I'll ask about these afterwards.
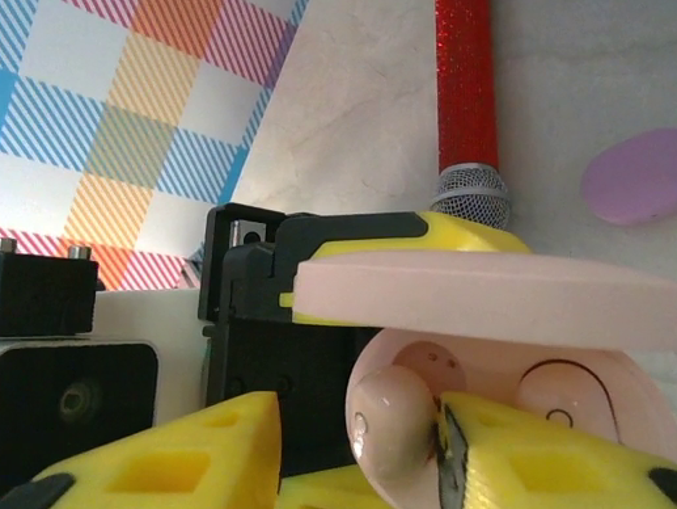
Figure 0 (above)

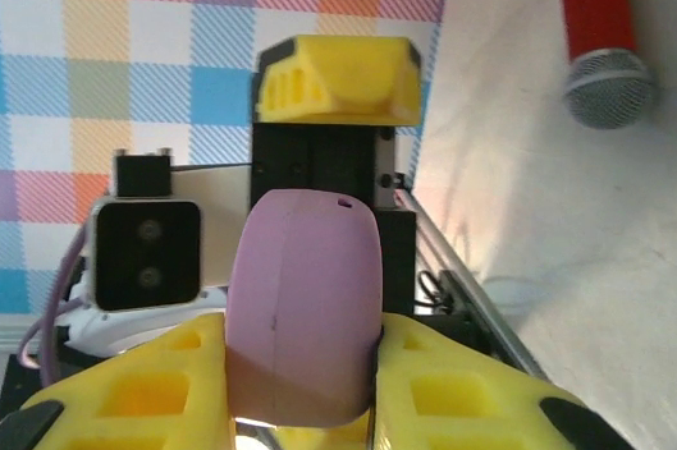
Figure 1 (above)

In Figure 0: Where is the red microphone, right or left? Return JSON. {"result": "right"}
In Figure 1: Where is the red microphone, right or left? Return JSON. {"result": "right"}
